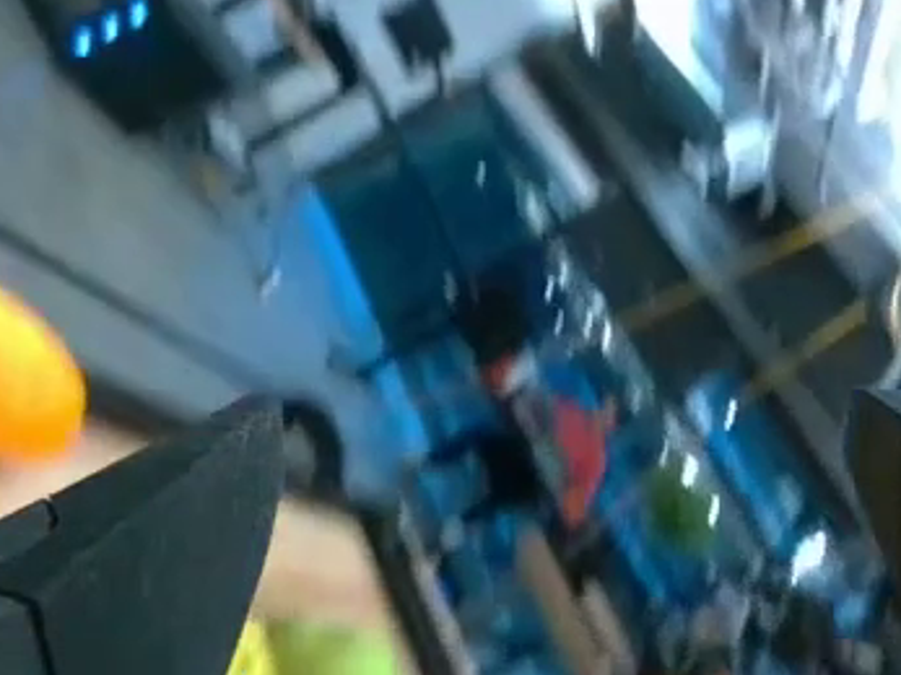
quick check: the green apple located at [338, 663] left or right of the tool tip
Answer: Left.
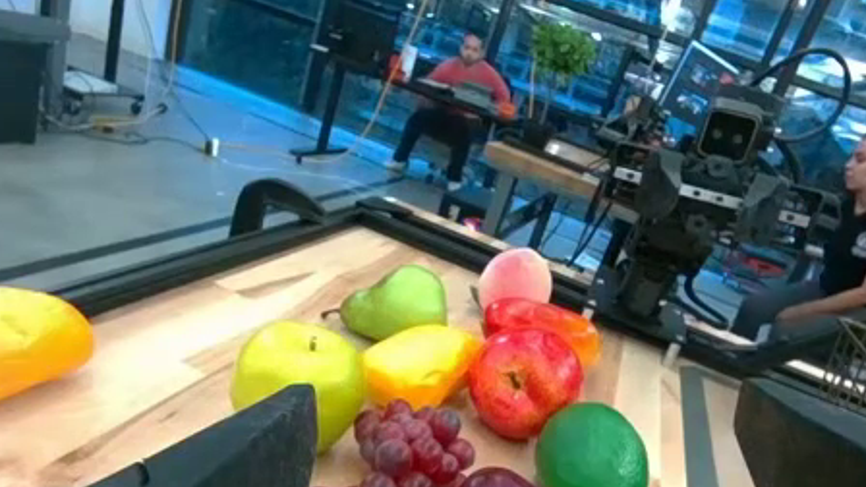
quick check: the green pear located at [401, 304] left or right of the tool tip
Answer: Left.
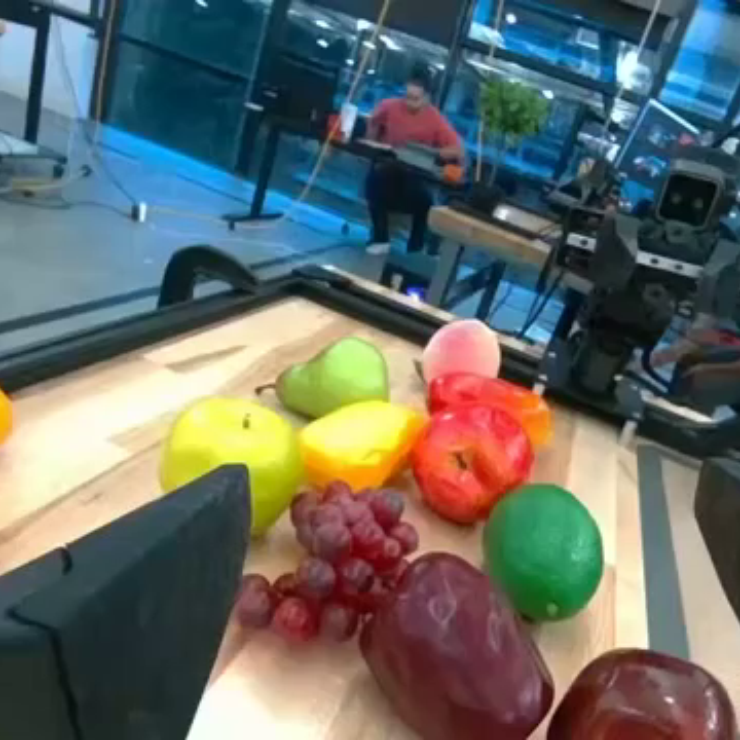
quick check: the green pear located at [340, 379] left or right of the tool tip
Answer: Left.
